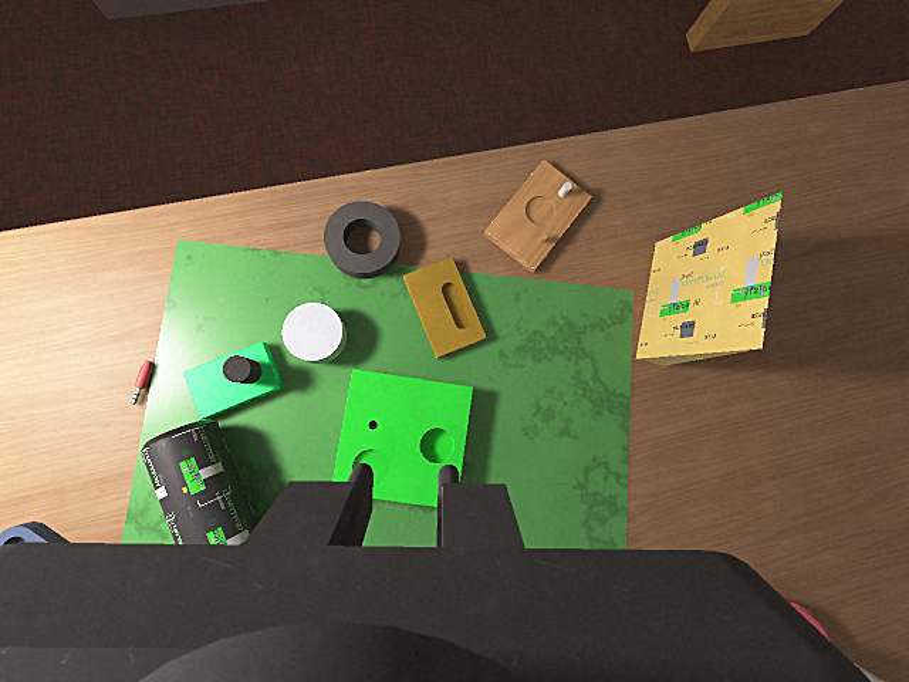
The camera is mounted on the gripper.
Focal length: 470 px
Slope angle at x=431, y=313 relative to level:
0°
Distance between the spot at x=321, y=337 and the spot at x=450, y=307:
11.2 cm
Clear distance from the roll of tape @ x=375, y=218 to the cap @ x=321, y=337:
3.5 cm
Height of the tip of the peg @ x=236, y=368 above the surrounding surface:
2.8 cm
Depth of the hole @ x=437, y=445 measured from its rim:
1.1 cm
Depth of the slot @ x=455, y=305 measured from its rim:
0.6 cm
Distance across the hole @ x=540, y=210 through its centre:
2.9 cm
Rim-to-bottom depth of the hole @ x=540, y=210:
0.3 cm
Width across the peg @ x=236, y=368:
2.0 cm
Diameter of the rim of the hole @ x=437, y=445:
2.8 cm
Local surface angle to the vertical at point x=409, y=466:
90°
